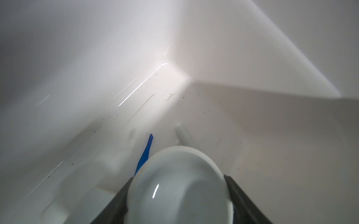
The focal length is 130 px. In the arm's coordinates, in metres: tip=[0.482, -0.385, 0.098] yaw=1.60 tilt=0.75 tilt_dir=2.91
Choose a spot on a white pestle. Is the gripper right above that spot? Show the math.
White pestle: pixel (181, 133)
Going straight down, the gripper lands at: (165, 168)
Gap right in the image ≈ 0.022 m
Gap up in the image ≈ 0.044 m
Image right, in the arm's axes = (cos(yaw), sin(yaw)) = (cos(1.60), sin(1.60)) = (-0.029, 1.000)
Image up, in the arm's axes = (-sin(yaw), cos(yaw)) = (-1.000, -0.029)
Move = gap right × image right + gap up × image up = 0.022 × (-0.029, 1.000) + 0.044 × (-1.000, -0.029) = (-0.045, 0.021) m
New position = tip + move = (0.482, -0.385) + (-0.045, 0.021) = (0.437, -0.364) m
Distance to move = √((-0.045)² + 0.021²) = 0.050 m
Lined up (within 0.02 m)? 0.050 ≥ 0.02, so no
